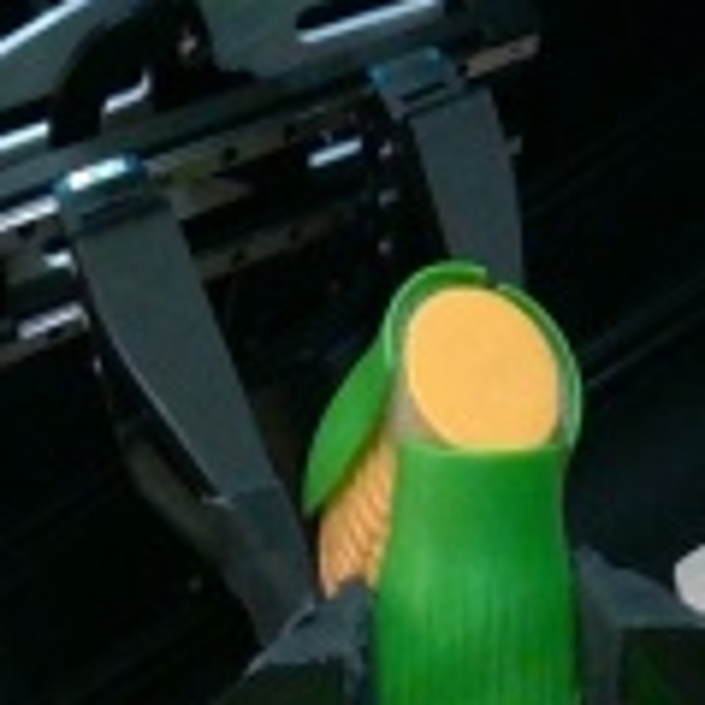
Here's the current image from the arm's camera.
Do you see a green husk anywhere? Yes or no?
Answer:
Yes
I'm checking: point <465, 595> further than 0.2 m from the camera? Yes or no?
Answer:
No
